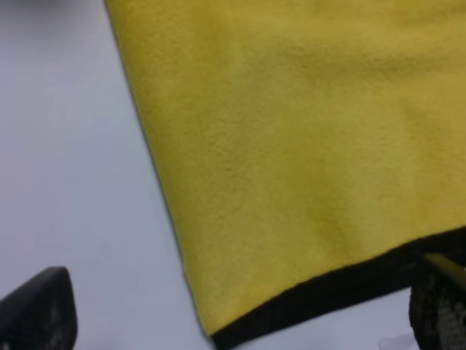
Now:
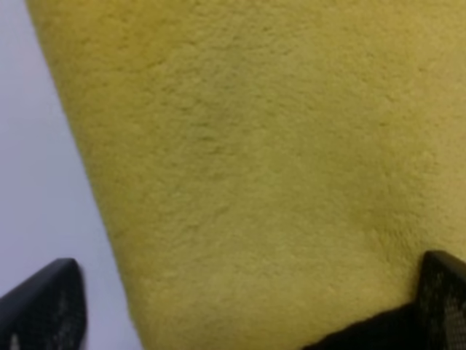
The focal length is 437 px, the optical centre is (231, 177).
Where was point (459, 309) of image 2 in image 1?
on the gripper
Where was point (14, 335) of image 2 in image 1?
on the gripper
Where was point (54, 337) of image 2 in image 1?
on the gripper
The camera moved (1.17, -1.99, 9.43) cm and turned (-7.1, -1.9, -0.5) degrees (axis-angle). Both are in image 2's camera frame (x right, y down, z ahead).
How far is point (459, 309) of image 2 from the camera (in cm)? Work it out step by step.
In image 1: it moves with the camera, so can't triangulate
Depth ~ 10.1 cm
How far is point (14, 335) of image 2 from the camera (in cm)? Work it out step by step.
In image 1: it moves with the camera, so can't triangulate
Depth ~ 8.6 cm
